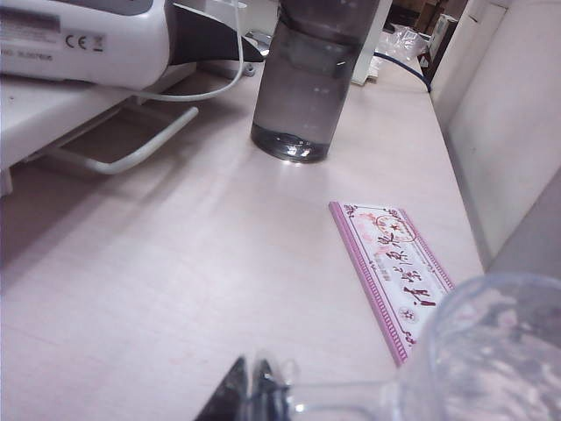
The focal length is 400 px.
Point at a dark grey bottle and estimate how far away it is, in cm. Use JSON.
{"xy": [311, 79], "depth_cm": 29.2}
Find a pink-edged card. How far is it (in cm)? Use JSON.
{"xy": [390, 272], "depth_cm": 23.8}
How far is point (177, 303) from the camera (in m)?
0.183
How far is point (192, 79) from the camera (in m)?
0.414
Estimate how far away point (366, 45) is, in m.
0.537
